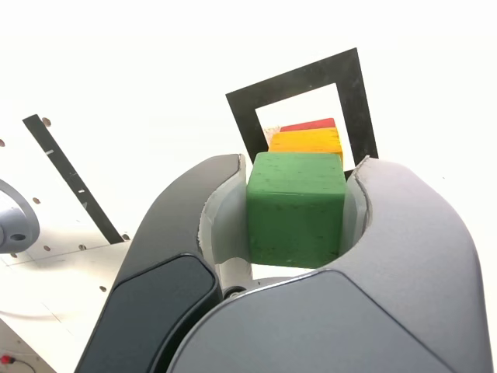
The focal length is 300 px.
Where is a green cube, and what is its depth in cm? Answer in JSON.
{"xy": [296, 198], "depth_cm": 10.7}
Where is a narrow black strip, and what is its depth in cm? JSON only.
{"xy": [33, 123], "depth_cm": 27.8}
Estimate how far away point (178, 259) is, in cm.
7.3
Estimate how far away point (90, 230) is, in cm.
33.4
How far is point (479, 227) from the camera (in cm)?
24.7
